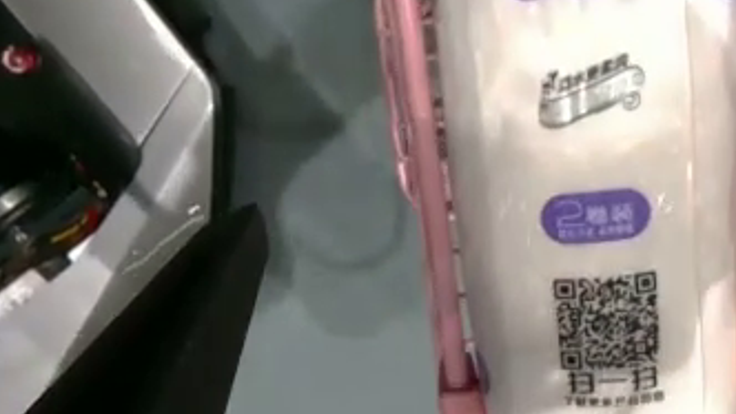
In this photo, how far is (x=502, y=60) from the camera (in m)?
0.18

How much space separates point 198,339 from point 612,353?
0.12 meters

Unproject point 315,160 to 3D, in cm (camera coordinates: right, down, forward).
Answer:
(-5.7, -5.0, 84.0)

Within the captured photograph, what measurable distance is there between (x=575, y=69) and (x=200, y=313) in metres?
0.11

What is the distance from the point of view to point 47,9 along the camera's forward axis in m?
0.67

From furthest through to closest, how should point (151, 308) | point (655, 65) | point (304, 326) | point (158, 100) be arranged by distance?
point (304, 326)
point (158, 100)
point (655, 65)
point (151, 308)

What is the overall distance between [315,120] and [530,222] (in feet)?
2.19

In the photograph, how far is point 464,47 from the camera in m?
0.18

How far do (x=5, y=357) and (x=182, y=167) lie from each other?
0.845 feet

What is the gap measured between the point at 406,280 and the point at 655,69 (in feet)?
2.30

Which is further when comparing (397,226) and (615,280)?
(397,226)

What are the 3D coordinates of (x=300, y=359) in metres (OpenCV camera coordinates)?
(-0.081, 0.186, 0.893)

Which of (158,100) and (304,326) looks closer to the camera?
(158,100)

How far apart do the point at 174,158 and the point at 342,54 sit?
24.0cm

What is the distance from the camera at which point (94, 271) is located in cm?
71.7

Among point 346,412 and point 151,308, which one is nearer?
point 151,308

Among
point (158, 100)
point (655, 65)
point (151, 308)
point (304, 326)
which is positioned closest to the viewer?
point (151, 308)

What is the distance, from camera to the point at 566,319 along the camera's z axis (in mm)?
182

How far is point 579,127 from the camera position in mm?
171

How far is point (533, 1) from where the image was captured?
169 millimetres

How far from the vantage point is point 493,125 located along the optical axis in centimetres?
18.2

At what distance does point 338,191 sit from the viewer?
2.770 feet

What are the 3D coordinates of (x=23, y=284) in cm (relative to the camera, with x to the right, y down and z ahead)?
(-34.0, 8.0, 78.5)
